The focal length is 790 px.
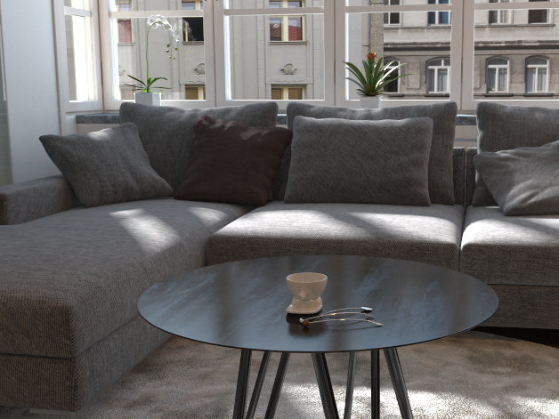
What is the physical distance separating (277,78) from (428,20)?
12.4m

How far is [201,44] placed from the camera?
207 ft

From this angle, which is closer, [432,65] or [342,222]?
[342,222]

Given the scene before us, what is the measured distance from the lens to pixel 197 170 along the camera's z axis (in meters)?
3.69

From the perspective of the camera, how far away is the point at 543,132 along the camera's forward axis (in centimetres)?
345

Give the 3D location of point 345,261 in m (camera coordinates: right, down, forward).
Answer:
(0.19, 0.15, 2.20)

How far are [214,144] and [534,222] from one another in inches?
59.9

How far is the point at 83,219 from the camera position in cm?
319

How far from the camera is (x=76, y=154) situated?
3.61 m

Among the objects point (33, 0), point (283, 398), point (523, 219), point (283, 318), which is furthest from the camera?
point (33, 0)

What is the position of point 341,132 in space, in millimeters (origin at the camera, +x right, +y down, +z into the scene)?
(283, -353, 3585)

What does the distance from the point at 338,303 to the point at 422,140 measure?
73.4 inches

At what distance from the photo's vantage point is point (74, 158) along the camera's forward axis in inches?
141

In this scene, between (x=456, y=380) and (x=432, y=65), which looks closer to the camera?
(x=456, y=380)

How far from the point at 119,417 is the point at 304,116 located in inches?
72.4

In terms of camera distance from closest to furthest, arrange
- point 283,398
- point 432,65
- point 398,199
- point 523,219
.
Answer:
point 283,398, point 523,219, point 398,199, point 432,65

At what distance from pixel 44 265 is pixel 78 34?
37.1 m

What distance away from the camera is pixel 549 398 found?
7.72 feet

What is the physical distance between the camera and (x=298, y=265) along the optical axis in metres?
2.17

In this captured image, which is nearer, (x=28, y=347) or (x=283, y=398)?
(x=28, y=347)

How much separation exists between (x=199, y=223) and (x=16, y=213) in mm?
741

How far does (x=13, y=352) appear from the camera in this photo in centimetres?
215

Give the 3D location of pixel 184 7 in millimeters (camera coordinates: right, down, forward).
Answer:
(-7428, -15937, 62966)
